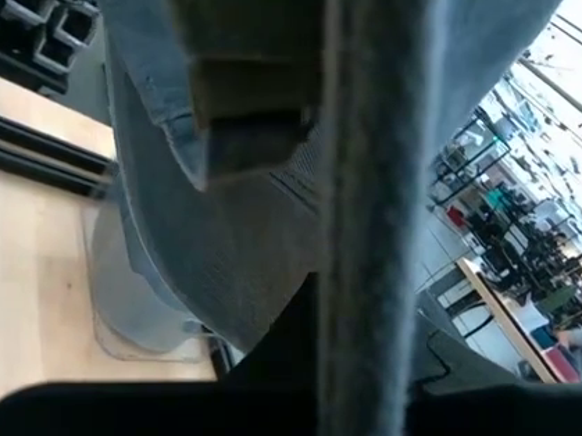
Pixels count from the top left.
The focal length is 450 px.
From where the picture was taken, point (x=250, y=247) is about 6.0 inches away.
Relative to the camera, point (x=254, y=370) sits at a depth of 2.4 inches.
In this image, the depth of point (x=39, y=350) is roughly 16.3 inches.
